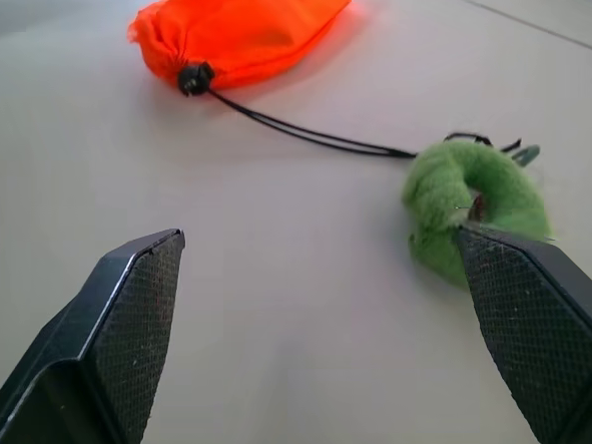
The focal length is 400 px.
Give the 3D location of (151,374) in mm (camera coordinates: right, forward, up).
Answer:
(-27, 74, -29)

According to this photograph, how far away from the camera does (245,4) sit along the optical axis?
252 millimetres

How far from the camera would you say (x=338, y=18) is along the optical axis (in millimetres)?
314

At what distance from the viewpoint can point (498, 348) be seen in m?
0.083

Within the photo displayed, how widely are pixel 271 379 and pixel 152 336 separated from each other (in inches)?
2.23

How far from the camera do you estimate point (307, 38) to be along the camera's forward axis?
25.7 cm

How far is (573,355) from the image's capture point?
6.2cm

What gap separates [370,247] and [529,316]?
0.095 m

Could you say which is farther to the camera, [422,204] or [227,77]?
[227,77]

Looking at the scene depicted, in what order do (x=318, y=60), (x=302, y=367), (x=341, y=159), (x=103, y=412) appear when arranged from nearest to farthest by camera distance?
(x=103, y=412) < (x=302, y=367) < (x=341, y=159) < (x=318, y=60)

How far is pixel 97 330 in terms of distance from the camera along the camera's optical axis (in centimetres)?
5.9

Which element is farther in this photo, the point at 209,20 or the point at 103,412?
the point at 209,20

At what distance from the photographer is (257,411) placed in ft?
0.372

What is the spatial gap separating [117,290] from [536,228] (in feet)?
0.480

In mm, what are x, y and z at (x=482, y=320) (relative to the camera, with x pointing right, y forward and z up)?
(42, 90, -22)

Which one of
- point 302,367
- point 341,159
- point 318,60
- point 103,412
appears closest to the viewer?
point 103,412

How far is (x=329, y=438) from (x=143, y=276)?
0.233 ft

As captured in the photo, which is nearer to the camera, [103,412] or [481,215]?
[103,412]

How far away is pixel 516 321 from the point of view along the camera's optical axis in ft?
0.249

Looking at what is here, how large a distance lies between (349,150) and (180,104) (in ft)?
0.362

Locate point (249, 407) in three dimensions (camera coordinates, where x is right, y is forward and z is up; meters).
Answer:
(-0.013, 0.113, -0.053)

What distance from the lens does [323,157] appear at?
0.670ft
